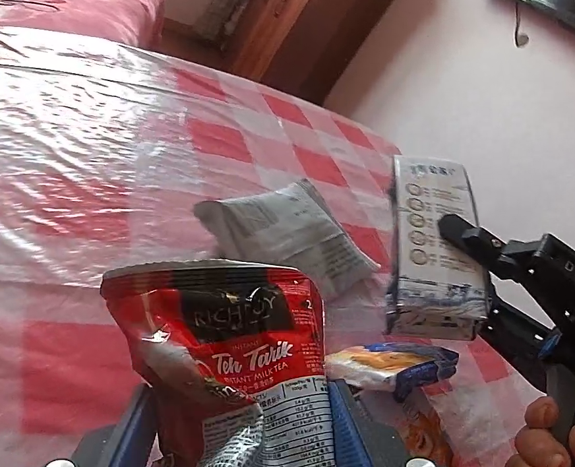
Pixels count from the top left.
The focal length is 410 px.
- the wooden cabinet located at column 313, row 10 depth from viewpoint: 1.43 m
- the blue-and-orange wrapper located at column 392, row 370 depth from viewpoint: 0.19 m
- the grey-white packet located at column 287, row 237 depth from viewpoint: 0.25 m
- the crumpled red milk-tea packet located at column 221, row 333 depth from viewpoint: 0.10 m
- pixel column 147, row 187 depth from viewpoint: 0.26 m
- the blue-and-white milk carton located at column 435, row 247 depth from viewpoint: 0.23 m
